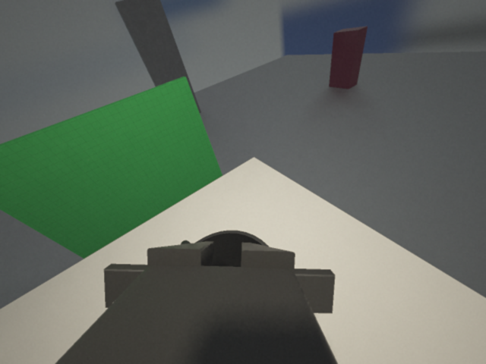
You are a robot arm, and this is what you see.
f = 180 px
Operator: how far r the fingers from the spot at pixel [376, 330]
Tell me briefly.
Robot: I'd put it at 0.161 metres.
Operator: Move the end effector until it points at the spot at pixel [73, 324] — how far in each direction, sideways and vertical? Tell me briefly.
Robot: It needs 0.199 metres to the left and 0.134 metres down.
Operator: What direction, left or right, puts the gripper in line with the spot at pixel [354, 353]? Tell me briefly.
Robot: Going by the photo, right.
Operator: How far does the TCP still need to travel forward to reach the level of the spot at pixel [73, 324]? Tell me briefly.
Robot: 0.078 metres more.
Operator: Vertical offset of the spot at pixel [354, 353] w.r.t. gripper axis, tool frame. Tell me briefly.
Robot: Moving 0.102 metres down aligns it.
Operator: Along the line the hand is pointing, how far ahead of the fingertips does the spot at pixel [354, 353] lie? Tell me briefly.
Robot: Looks like 0.013 metres.
